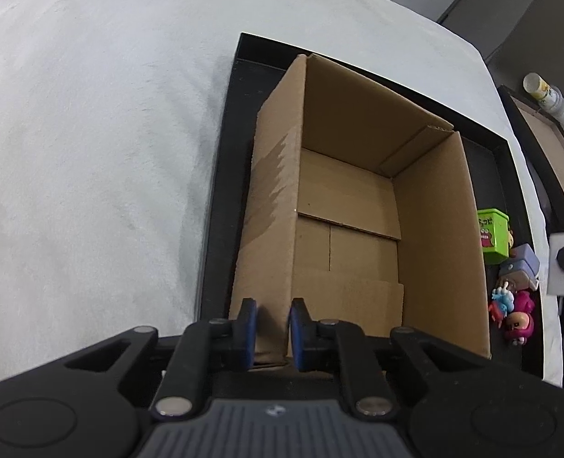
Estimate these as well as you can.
depth to the surface at (132, 63)	288 millimetres
the surface at (91, 105) distance from viewpoint	256 millimetres
lens-to-surface at (32, 296) distance	187 millimetres
closer: the surface at (34, 347) or the surface at (0, 134)	the surface at (34, 347)
direct distance the surface at (0, 134)–the surface at (91, 105)	91 millimetres
